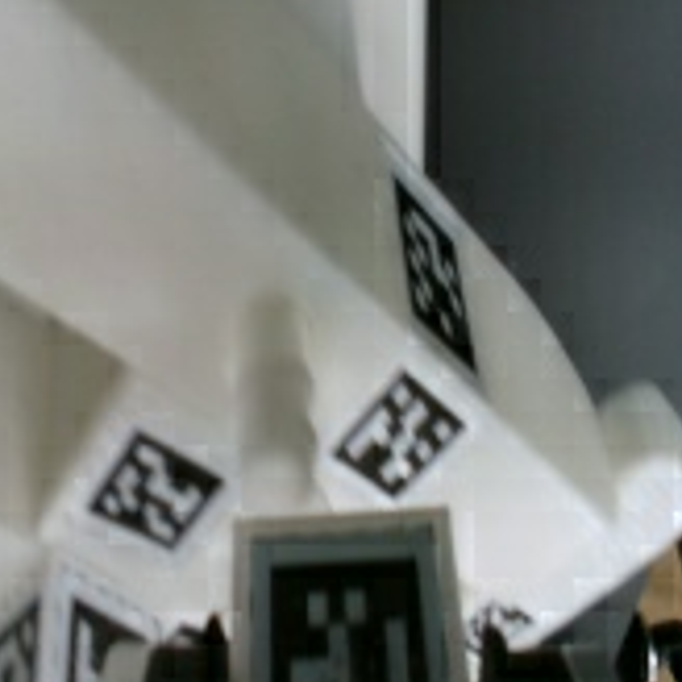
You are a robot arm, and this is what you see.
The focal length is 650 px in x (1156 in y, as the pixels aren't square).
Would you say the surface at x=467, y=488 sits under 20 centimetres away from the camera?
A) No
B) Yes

B) Yes

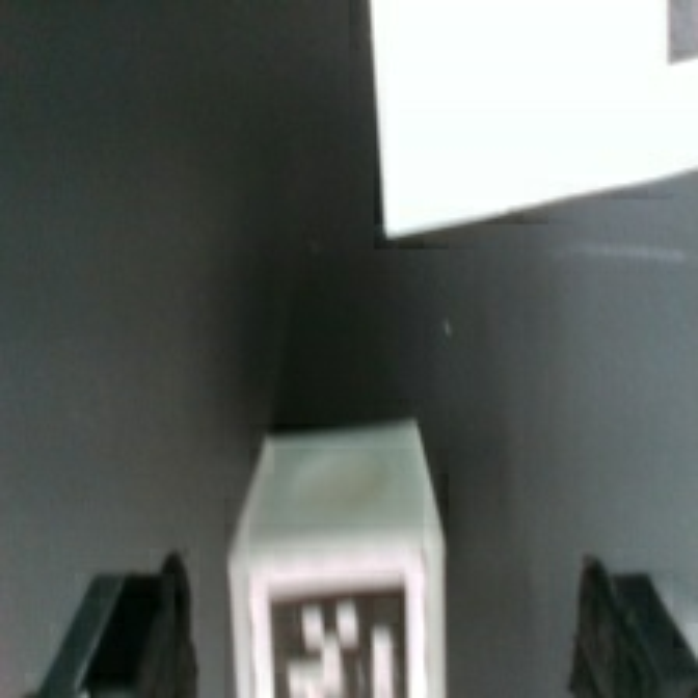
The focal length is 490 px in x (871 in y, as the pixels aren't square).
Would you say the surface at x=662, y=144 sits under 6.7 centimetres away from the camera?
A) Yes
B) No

B) No

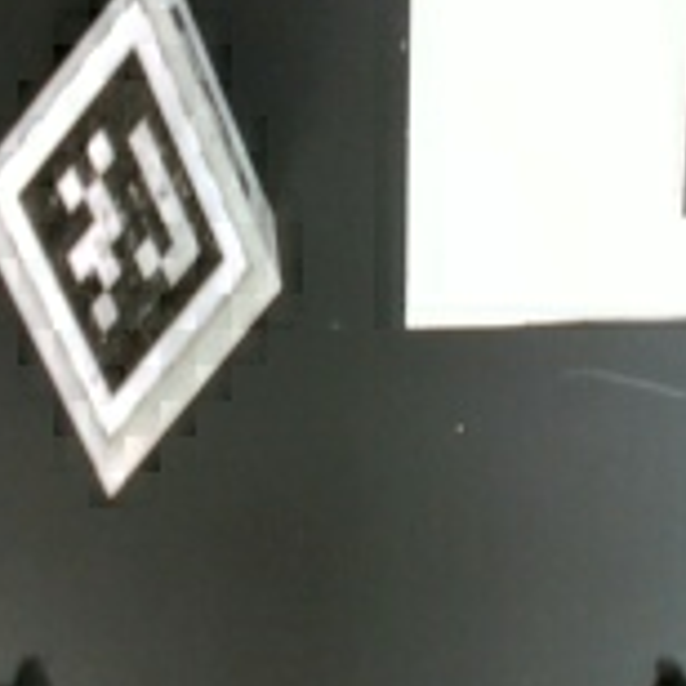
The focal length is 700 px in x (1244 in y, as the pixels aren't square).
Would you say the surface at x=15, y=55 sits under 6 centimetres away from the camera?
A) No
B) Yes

A) No

